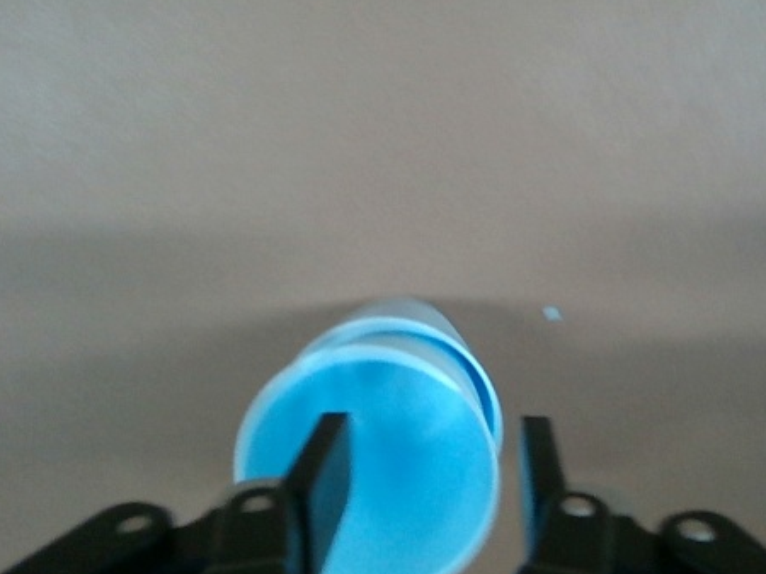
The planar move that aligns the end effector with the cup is 0.020 metres left and 0.001 metres up.
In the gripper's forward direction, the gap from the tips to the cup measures 0.086 metres.
